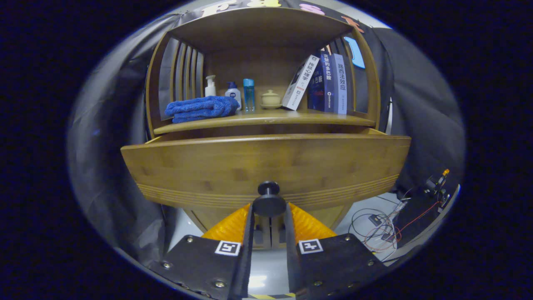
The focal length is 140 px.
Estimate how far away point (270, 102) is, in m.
0.448
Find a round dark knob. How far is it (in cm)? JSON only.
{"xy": [269, 199], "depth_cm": 13.1}
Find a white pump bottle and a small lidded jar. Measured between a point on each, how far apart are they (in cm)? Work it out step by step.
White pump bottle: at (210, 86), depth ≈ 43.2 cm
Small lidded jar: at (270, 99), depth ≈ 44.1 cm
Gap in the image plane ≈ 24.7 cm
Depth gap = 44.1 − 43.2 = 0.9 cm
Total distance = √(gap in the image plane² + depth gap²) = √(24.7² + 0.9²) = 24.7 cm
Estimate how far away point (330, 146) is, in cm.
14.4
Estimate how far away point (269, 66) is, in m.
0.472
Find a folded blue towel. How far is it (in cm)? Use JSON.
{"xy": [201, 108], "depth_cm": 26.5}
